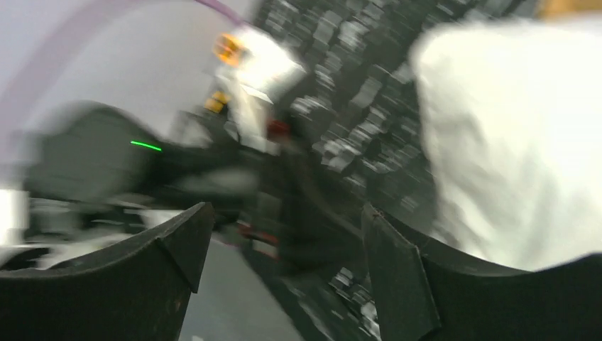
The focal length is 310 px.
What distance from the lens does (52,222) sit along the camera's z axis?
227 mm

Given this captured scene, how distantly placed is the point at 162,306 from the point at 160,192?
0.127 m

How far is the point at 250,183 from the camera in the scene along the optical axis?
228mm

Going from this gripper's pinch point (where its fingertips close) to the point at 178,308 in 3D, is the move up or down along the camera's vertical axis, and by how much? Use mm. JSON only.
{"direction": "down", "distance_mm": 30}

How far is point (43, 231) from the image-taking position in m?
0.230

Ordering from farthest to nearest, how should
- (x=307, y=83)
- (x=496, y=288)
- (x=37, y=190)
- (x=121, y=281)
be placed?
1. (x=307, y=83)
2. (x=37, y=190)
3. (x=121, y=281)
4. (x=496, y=288)

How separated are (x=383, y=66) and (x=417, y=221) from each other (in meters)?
0.240

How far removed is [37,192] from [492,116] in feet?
0.936

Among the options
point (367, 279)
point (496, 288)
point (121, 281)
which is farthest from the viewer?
point (367, 279)

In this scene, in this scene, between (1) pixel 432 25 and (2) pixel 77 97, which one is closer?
(1) pixel 432 25

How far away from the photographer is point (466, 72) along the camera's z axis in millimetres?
235

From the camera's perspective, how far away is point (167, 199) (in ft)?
0.723

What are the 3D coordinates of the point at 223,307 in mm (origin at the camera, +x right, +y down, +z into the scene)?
(-175, 302, 690)

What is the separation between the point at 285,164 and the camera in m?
0.215

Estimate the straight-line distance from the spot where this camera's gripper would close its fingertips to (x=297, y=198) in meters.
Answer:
0.064

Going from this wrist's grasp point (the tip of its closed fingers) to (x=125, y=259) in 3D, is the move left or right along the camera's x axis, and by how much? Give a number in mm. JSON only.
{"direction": "left", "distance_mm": 38}

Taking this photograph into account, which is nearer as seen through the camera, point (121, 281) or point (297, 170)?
point (121, 281)

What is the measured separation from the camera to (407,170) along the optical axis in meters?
0.454

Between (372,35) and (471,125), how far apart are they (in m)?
0.320

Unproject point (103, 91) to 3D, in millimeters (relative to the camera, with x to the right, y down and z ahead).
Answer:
(-416, -173, 639)

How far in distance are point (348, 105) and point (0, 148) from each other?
0.663 metres

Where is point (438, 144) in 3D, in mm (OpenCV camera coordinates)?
(112, -24, 250)

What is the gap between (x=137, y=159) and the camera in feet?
0.552

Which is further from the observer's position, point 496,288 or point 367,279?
point 367,279

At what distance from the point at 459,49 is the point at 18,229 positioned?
37.4cm

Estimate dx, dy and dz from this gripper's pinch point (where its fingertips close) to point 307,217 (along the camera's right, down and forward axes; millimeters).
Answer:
(12, 13, 65)

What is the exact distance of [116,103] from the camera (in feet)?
2.212
